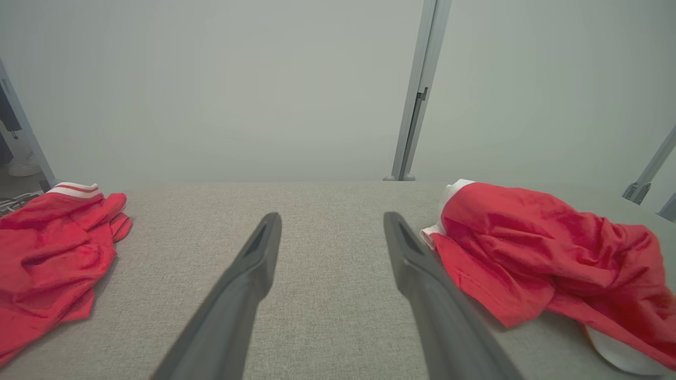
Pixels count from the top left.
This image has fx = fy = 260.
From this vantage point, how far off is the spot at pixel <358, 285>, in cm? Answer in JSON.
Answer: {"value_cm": 26.8}
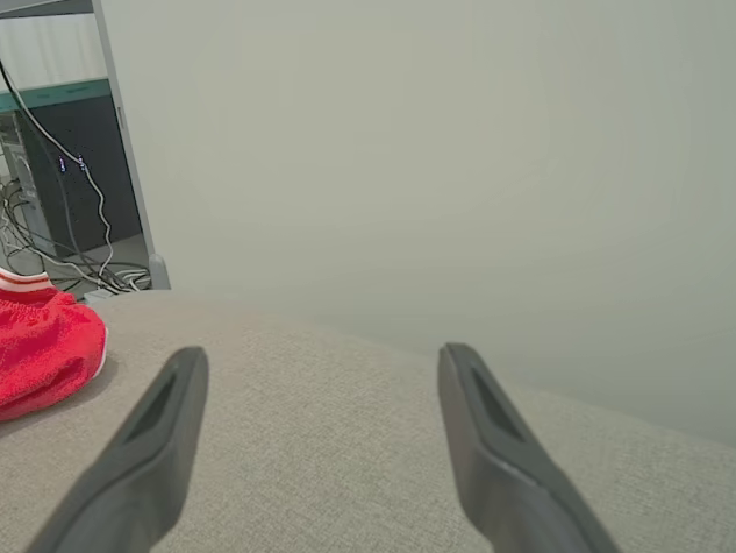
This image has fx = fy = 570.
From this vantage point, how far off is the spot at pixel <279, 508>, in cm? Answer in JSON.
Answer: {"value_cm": 28.3}
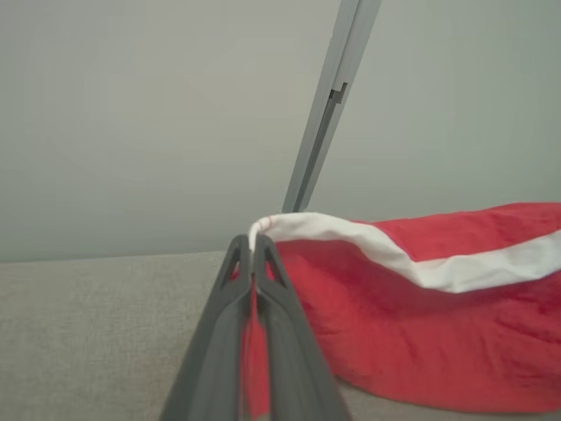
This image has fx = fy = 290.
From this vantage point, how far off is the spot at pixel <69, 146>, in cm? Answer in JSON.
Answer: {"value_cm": 32.6}
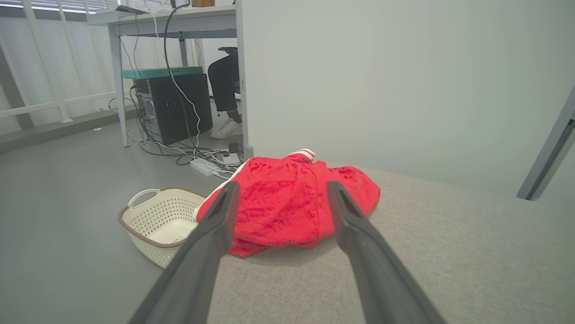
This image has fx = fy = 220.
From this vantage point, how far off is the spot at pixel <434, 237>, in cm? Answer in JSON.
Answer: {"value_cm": 31.0}
